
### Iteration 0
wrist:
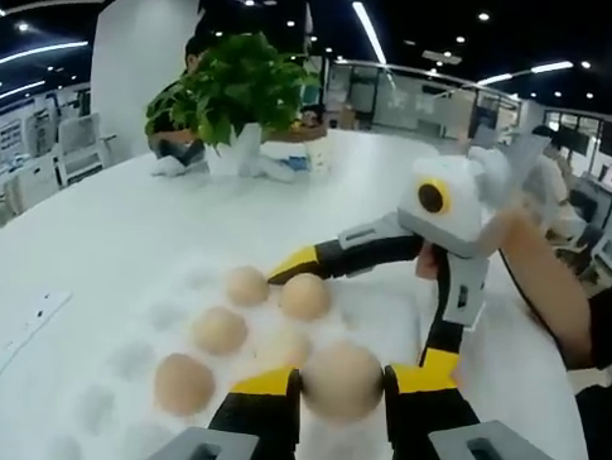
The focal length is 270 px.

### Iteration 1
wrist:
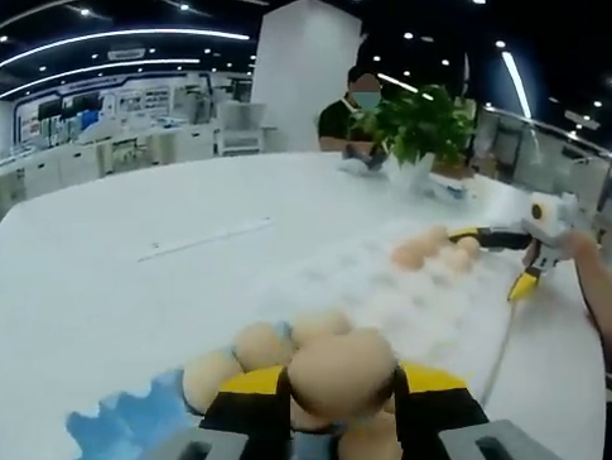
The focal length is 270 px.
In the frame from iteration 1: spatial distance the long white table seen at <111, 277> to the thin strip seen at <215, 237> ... 176 mm
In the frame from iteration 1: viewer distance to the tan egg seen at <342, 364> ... 91 mm
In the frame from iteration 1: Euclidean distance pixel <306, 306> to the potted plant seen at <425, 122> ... 627 mm
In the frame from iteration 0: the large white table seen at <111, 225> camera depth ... 393 mm
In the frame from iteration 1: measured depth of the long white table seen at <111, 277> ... 280 mm
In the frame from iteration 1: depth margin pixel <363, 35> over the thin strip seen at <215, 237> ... 2935 mm
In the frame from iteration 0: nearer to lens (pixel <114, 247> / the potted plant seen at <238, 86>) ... pixel <114, 247>
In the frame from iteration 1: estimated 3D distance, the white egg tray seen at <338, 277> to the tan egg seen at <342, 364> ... 188 mm
